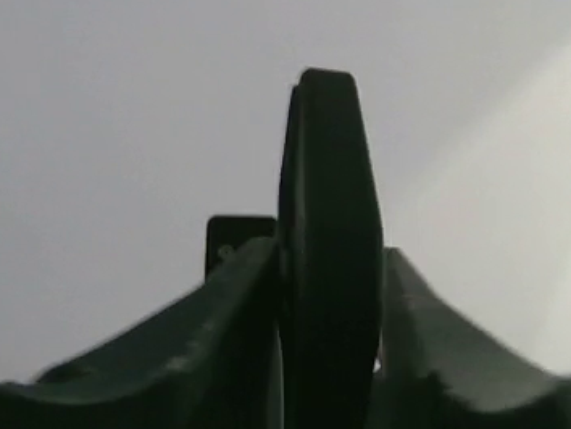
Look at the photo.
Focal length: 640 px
Input: From this vantage point, how far off is the point at (x=255, y=370)? A rough figure will do.
Output: around 11 centimeters
Input: How far is the point at (x=205, y=100) from the point at (x=373, y=241)? A rough figure will do.
Output: around 68 centimeters
Input: The point at (x=425, y=299): more than 7 centimeters from the lens or not?
Output: yes
